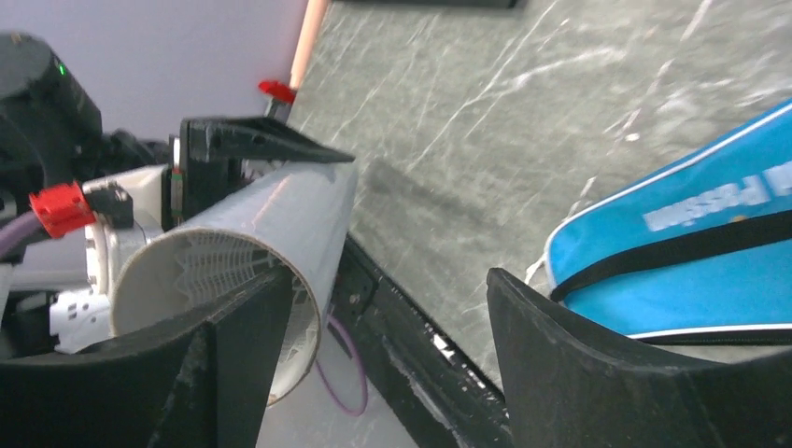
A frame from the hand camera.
**Question:** Which lateral direction should the end effector move to line up with the black strap at [760, 231]?
**Answer:** right

**Question:** To bring the long pale-grey tube at [278, 224] into line with the stationary gripper, toward which side of the picture should it be moved?
**Answer:** right

**Question:** In terms of distance from the camera, is the long pale-grey tube at [278, 224] closer or farther than the black strap at [760, 231]?
**Answer:** closer

